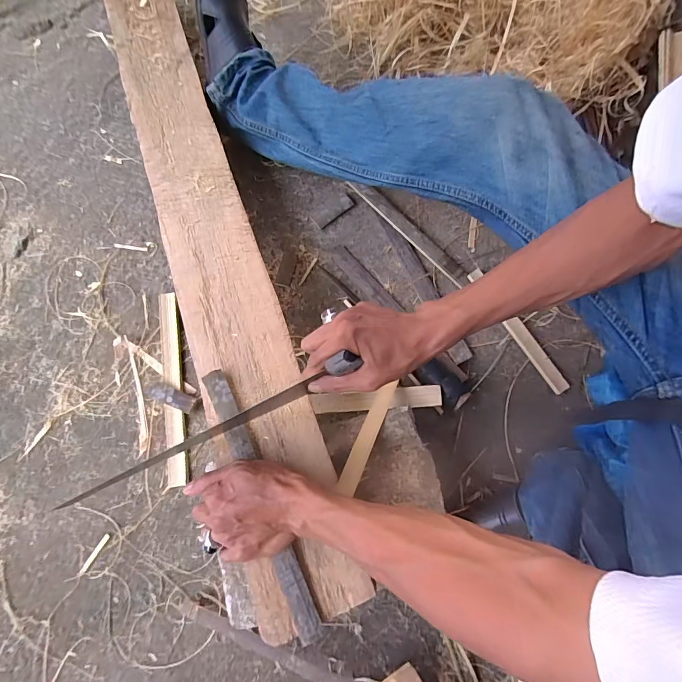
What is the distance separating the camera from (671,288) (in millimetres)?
374

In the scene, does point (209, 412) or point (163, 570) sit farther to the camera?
point (163, 570)

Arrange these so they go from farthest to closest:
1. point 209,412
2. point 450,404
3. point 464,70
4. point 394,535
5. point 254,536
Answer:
point 464,70 → point 450,404 → point 209,412 → point 254,536 → point 394,535

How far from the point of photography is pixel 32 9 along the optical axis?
2.486 feet

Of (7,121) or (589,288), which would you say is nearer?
(589,288)

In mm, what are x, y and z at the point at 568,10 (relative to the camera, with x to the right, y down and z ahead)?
(346, -500, 559)

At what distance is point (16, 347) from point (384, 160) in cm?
65.3

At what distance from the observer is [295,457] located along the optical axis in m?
0.460

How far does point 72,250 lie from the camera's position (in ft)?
2.203

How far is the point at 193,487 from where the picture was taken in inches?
17.07

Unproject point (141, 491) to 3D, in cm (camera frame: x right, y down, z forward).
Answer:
(-29.6, 22.3, 59.0)

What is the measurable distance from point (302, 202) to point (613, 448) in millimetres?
586

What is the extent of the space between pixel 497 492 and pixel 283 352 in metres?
0.376

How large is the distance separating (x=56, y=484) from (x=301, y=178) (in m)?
0.627

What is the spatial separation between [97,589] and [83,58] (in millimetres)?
932

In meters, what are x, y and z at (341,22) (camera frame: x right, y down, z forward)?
(0.001, -0.633, 0.742)

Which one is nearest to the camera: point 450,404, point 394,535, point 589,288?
point 394,535

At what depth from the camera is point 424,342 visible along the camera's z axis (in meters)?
0.368

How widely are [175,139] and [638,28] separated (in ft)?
2.339

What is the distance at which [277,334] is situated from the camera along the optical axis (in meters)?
0.503

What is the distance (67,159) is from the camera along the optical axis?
70.4 cm

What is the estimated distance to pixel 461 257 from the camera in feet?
2.128

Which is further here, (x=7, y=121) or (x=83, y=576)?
(x=7, y=121)
